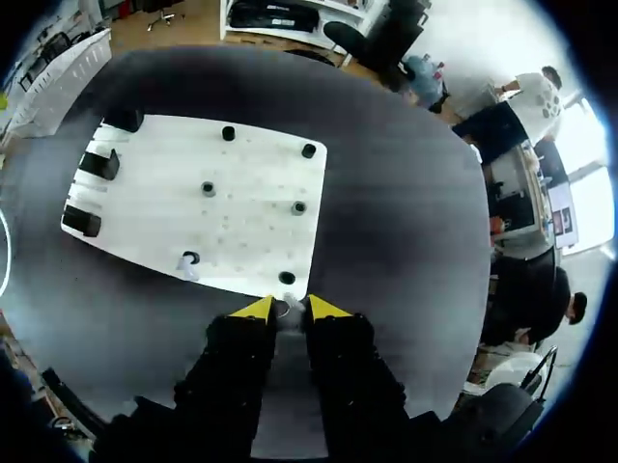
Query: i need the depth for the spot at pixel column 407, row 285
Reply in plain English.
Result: The distance from the camera to the spot at pixel column 407, row 285 is 201 mm.
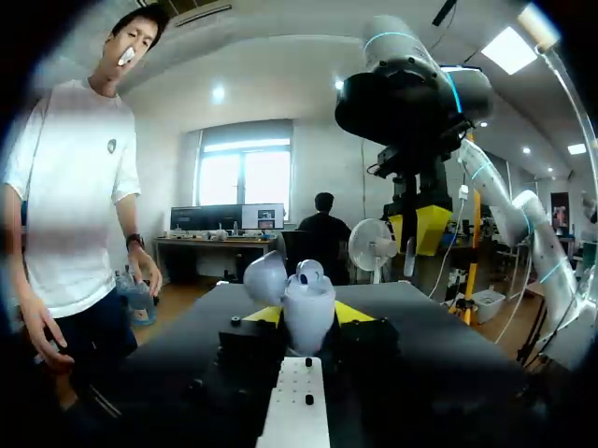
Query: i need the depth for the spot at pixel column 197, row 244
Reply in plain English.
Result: The distance from the camera to the spot at pixel column 197, row 244 is 2024 mm.
